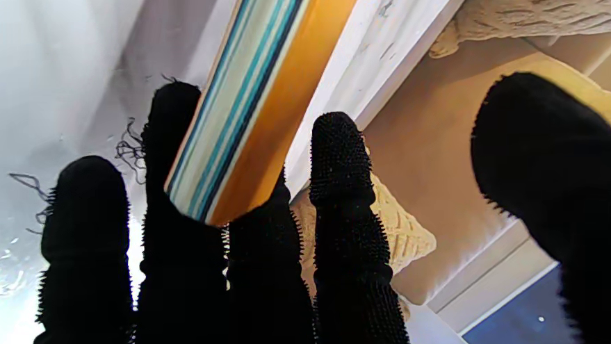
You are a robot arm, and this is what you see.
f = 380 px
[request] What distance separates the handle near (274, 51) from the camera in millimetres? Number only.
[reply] 73
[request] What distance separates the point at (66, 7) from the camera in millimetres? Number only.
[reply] 76
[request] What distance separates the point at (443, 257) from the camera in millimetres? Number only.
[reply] 500
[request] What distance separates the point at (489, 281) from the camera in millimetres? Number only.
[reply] 483
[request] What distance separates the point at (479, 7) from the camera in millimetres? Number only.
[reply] 434
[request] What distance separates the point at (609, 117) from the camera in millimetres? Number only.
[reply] 402
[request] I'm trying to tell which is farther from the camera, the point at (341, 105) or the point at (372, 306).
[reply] point at (341, 105)
